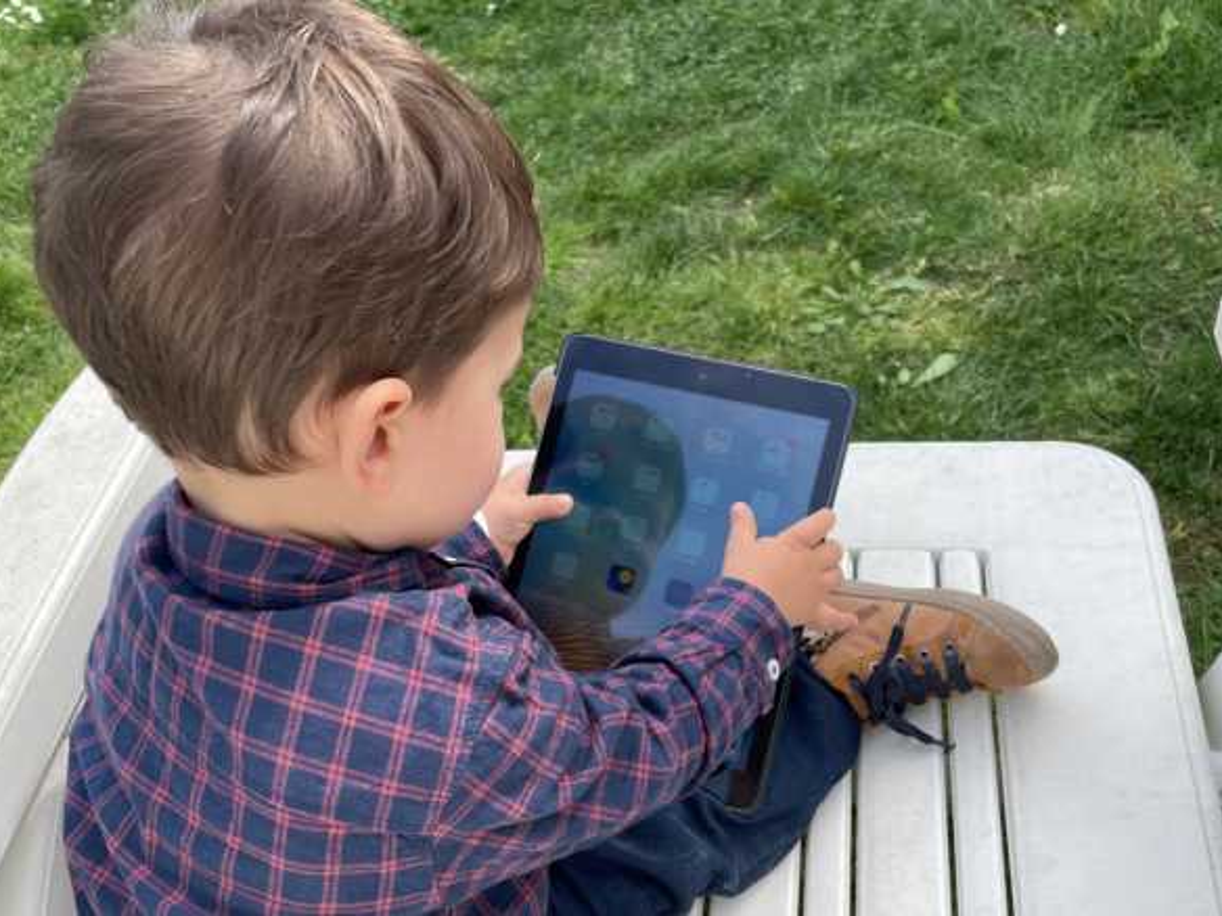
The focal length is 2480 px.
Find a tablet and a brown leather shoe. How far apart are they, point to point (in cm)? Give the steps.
Tablet: at (668, 494), depth ≈ 119.3 cm
Brown leather shoe: at (928, 649), depth ≈ 119.5 cm
Gap across the image ≈ 14.6 cm
Depth gap = 119.5 − 119.3 = 0.2 cm
Straight-line distance = √(gap across the image² + depth gap²) = √(14.6² + 0.2²) = 14.6 cm
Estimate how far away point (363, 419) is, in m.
0.930
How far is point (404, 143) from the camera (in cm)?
90.9
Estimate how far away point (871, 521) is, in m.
1.319
